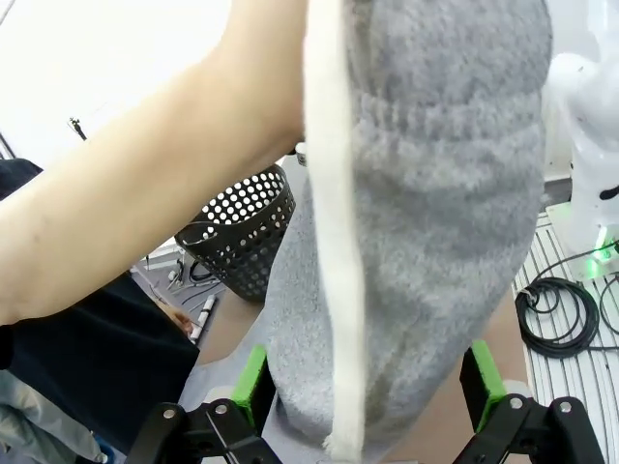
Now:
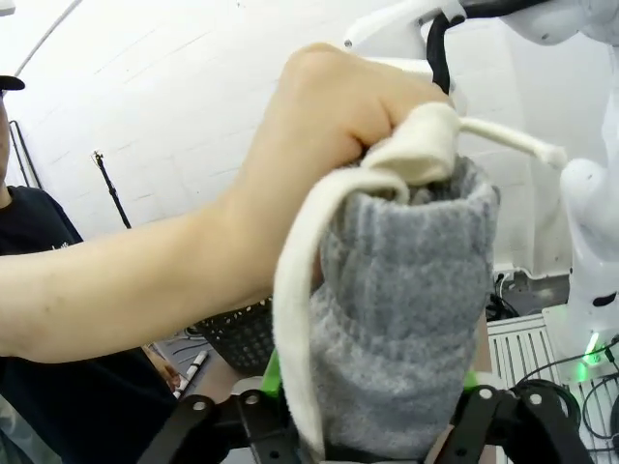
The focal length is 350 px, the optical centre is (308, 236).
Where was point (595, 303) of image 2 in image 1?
[601, 196]
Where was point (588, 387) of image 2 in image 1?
[602, 283]
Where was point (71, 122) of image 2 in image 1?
[42, 96]
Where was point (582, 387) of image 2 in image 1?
[596, 283]
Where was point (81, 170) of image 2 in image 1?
[60, 141]
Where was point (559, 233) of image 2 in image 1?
[551, 137]
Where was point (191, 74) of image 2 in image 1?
[156, 22]
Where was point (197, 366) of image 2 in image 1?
[208, 312]
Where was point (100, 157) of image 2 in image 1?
[76, 122]
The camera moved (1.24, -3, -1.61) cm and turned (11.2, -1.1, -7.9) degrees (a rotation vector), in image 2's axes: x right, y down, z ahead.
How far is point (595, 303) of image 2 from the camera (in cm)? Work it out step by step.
Match in image 1: (601, 196)
Lens distortion: too large to triangulate
Estimated depth ≈ 48.8 cm
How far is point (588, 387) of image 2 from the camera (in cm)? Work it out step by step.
Match in image 1: (602, 283)
Lens distortion: too large to triangulate
Estimated depth ≈ 49.2 cm
